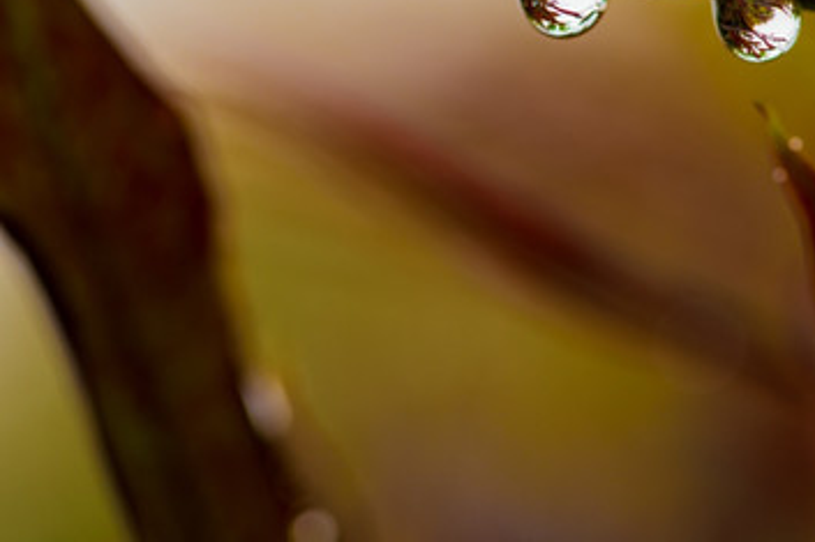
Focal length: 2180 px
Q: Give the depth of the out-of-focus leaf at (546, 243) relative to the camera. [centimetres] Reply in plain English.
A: Relative to the camera, the out-of-focus leaf at (546, 243) sits at a depth of 14 centimetres.
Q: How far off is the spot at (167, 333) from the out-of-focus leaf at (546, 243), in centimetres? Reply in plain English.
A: In the real scene, the out-of-focus leaf at (546, 243) and the spot at (167, 333) are separated by 4 centimetres, point to point.
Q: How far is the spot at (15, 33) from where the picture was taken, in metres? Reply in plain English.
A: From where the picture was taken, the spot at (15, 33) is about 0.10 metres away.
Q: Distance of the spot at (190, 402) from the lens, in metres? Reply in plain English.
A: The spot at (190, 402) lies at roughly 0.11 metres from the camera.
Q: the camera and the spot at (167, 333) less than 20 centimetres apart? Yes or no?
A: Yes.
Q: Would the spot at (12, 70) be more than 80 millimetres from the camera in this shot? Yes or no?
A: Yes.
